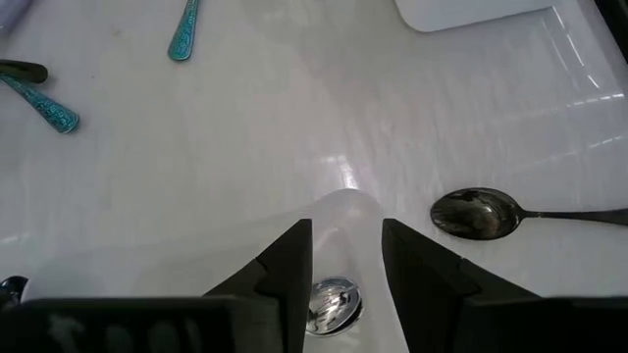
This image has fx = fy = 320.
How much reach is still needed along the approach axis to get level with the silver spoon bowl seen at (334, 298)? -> 7.5 centimetres
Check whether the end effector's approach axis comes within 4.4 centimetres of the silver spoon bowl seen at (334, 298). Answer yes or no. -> no
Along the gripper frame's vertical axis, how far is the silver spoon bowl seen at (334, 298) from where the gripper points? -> 9.3 centimetres down
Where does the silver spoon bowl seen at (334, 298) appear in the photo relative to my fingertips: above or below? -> below
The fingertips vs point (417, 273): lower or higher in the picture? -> higher
